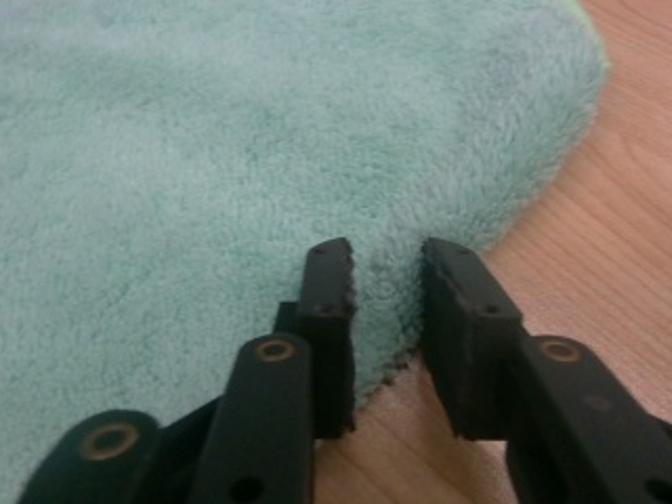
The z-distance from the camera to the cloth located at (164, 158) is one hundred twenty-four millimetres.
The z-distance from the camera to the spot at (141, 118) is one hundred thirty-five millimetres.
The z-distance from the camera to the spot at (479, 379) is seventy-two millimetres.
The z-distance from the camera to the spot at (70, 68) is one hundred fifty-one millimetres.
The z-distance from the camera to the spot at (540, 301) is one hundred ten millimetres.
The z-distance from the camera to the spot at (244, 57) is one hundred forty-two millimetres.
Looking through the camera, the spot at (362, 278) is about ninety-six millimetres away.
